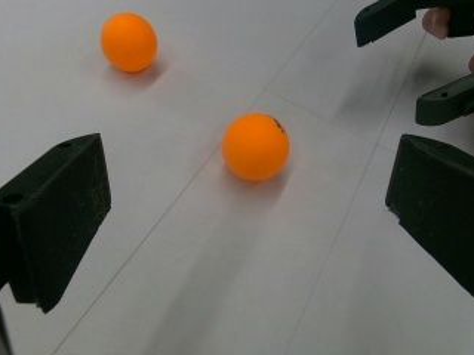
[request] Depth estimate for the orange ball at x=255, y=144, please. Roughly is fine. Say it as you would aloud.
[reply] eighteen centimetres
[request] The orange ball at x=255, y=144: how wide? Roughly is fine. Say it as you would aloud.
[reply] four centimetres
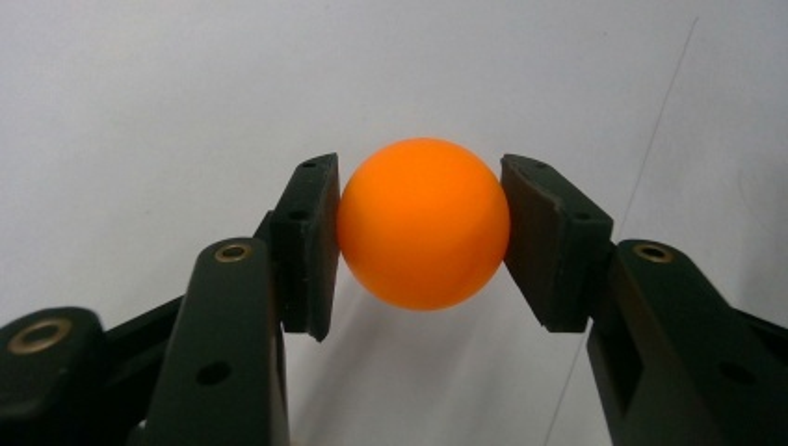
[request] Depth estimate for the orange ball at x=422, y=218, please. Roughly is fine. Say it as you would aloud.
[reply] eight centimetres
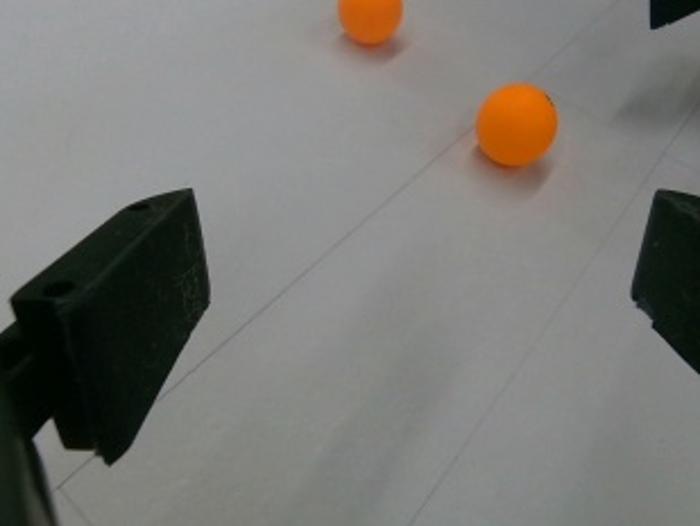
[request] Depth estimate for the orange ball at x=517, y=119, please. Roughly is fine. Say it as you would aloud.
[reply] twenty-three centimetres
